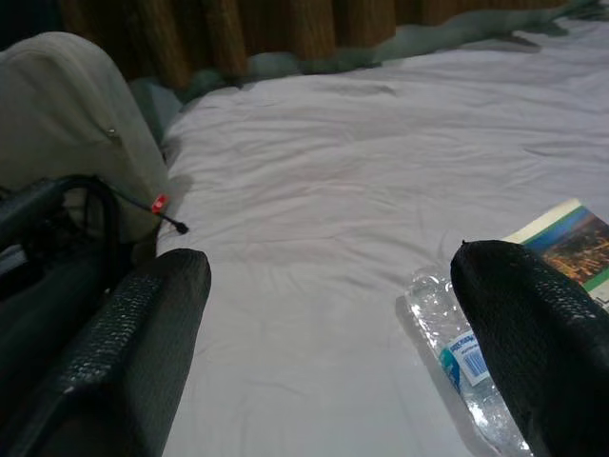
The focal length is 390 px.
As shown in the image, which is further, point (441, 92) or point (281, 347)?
point (441, 92)

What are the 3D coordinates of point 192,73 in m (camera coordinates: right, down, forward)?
(-0.252, -0.339, 0.840)

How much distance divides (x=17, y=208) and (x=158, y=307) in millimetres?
499

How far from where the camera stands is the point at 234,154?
0.709m

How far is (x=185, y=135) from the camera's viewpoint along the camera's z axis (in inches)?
31.01

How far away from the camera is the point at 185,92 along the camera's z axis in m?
0.891

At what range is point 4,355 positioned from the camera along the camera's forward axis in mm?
516

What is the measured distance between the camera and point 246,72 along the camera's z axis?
84.1 centimetres

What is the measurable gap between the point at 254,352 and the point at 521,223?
0.372 m

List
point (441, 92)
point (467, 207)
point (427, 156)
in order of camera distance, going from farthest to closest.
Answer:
point (441, 92) > point (427, 156) > point (467, 207)

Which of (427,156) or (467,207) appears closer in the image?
(467,207)

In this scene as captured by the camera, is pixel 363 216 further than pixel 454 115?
No

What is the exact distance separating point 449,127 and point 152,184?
0.520 metres

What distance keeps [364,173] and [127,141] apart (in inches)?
13.75

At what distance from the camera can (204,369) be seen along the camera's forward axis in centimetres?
38.7

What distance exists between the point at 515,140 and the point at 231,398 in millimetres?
598

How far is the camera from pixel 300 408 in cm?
34.2

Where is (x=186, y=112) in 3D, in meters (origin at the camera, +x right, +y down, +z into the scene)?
(-0.270, -0.257, 0.852)

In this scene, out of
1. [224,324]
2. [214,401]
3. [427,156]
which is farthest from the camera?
[427,156]

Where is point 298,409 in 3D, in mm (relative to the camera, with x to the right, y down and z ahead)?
(-8, 161, 341)

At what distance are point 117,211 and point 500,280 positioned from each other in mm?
586

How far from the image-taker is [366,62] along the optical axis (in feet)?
3.134

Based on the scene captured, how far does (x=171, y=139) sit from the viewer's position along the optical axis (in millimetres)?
803
